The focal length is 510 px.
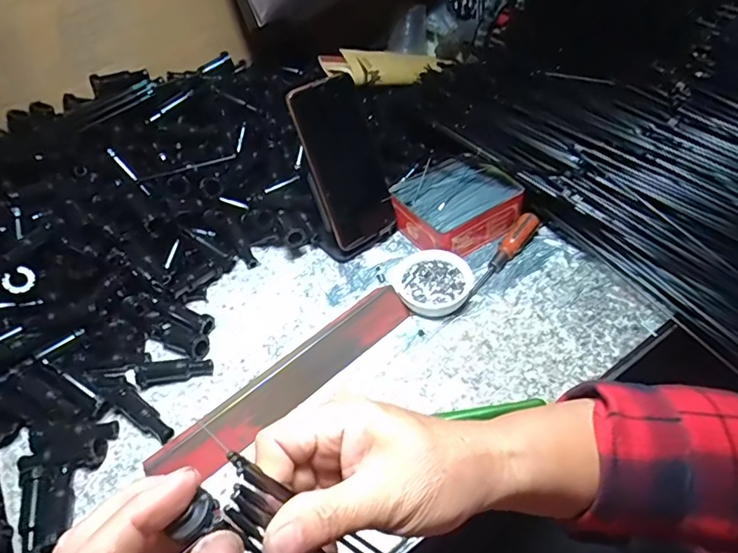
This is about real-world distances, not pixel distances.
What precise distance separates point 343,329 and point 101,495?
0.779ft

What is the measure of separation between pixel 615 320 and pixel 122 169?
0.528 meters

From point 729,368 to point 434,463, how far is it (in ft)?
1.127

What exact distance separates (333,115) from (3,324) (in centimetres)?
36.9

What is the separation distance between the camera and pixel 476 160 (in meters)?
0.587

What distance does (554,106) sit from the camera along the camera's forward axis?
1.818ft

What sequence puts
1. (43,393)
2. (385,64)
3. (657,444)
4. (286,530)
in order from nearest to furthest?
(286,530)
(657,444)
(43,393)
(385,64)

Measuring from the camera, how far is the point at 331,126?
512mm

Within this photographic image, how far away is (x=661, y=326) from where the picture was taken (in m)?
0.467

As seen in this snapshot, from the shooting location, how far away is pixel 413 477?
0.222 m

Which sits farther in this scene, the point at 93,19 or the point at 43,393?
the point at 93,19

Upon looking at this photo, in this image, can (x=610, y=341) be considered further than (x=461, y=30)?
No

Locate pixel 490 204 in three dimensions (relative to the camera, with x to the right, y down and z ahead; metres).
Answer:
(0.132, -0.078, 0.552)

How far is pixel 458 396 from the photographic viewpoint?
0.439 m

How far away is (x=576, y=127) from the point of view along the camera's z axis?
532 millimetres

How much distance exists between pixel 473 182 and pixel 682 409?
1.137 feet

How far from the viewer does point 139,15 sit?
622 millimetres

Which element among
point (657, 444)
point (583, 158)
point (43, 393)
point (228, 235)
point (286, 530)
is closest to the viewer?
point (286, 530)

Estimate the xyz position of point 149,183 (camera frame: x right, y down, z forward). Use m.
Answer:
(-0.242, -0.102, 0.561)

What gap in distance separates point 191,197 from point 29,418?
25.9 centimetres

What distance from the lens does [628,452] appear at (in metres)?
0.269

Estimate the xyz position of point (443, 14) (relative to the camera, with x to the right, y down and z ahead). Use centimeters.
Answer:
(11.3, -39.5, 76.5)

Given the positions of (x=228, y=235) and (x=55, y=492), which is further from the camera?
(x=228, y=235)
